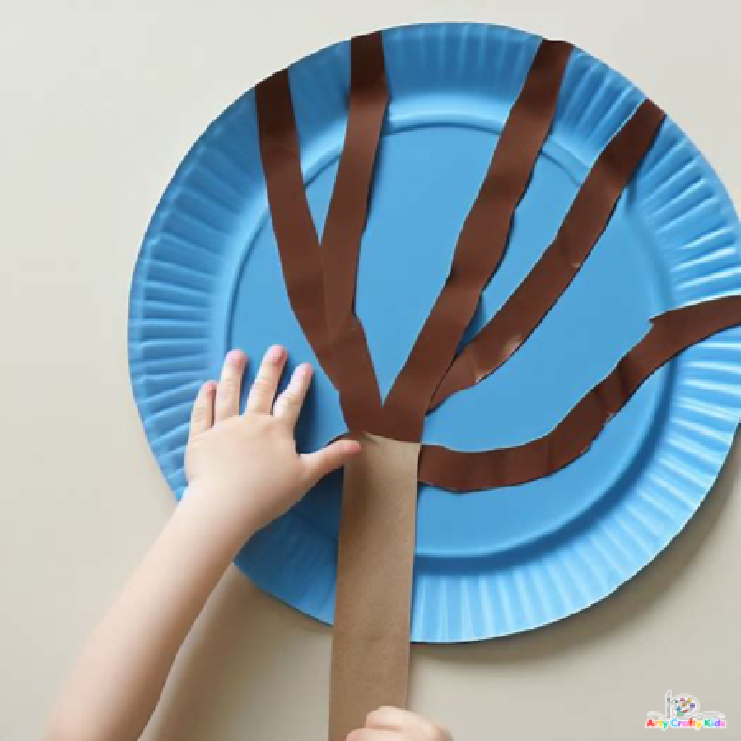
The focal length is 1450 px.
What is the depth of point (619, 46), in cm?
53.7
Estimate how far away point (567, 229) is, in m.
0.524
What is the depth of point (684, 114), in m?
0.531
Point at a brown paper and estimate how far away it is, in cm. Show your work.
Pixel: (480, 244)
Endpoints: (397, 438), (562, 43)
Size in the image = √((562 - 397)² + (438 - 43)²) = 428 px
Actual size ≈ 15.5 cm
Distance from the camera = focal length × actual size / size in the image = 1450 × 15.5 / 428 = 52.5 cm
